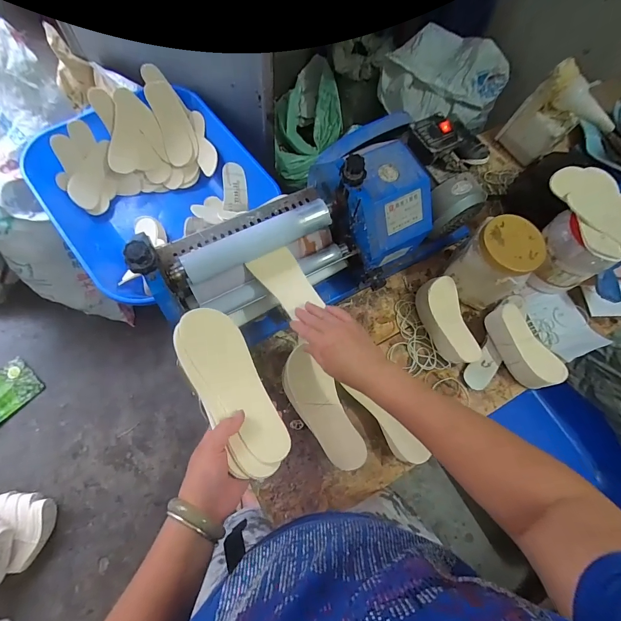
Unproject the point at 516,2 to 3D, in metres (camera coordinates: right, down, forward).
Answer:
(0.716, -1.069, 1.198)

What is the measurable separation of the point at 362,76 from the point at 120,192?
1.078m

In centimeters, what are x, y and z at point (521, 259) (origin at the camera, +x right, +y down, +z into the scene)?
(38.1, -9.1, 62.3)

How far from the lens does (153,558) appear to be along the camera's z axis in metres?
0.337

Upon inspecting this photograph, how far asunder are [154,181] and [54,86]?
378mm

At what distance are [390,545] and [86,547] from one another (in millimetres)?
1299

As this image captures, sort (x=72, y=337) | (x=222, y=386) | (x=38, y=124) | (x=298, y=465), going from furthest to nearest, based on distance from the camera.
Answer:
(x=72, y=337)
(x=38, y=124)
(x=298, y=465)
(x=222, y=386)

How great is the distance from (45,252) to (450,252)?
1230 millimetres

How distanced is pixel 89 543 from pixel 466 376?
131.9 cm

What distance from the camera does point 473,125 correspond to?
139.8 cm

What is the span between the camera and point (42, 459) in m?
1.237

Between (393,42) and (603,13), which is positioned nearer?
(603,13)

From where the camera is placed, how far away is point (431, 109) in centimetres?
130.7

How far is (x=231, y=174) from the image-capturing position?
893 millimetres

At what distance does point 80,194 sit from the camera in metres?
1.010

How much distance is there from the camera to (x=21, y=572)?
109.8cm

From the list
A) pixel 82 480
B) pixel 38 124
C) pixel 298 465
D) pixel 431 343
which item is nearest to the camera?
pixel 298 465

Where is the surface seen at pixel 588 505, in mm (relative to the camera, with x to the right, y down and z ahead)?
(238, 167, 295)

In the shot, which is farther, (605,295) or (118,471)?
(118,471)

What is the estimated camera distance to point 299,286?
1.881 feet

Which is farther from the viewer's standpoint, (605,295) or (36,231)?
(36,231)

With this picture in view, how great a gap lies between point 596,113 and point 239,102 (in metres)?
0.892

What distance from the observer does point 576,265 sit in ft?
2.291
